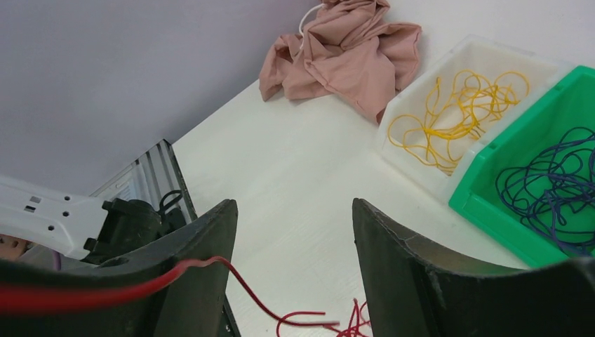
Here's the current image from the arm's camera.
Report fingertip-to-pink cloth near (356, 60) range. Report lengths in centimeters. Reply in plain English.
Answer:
The pink cloth is located 41.6 cm from the end effector's fingertips.
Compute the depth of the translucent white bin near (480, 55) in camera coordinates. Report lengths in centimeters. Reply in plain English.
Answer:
The distance between the lens and the translucent white bin is 36.8 cm.
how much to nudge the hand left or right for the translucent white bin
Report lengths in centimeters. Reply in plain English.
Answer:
Laterally, the translucent white bin lies away from the gripper tips by 22.7 cm to the right.
